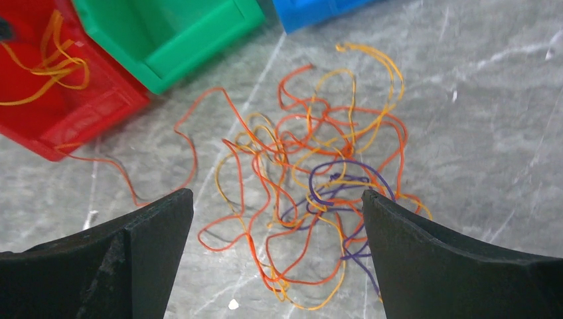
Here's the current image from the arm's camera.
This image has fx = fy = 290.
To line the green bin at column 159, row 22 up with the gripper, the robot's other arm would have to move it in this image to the right.
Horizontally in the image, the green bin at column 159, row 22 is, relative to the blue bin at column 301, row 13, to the left.
